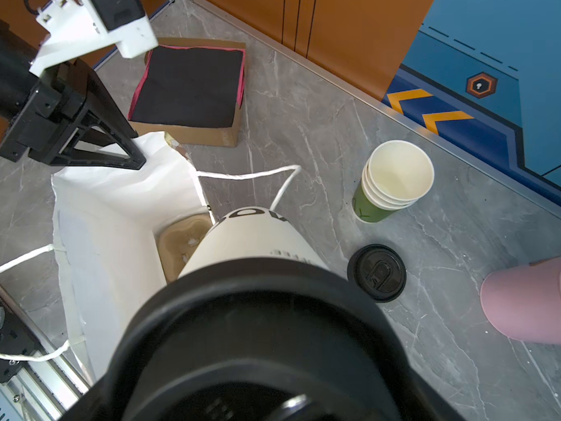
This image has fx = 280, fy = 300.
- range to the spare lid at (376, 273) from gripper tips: 40 cm
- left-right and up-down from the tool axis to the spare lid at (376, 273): right by 18 cm, then down by 19 cm
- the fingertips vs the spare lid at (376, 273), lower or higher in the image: lower
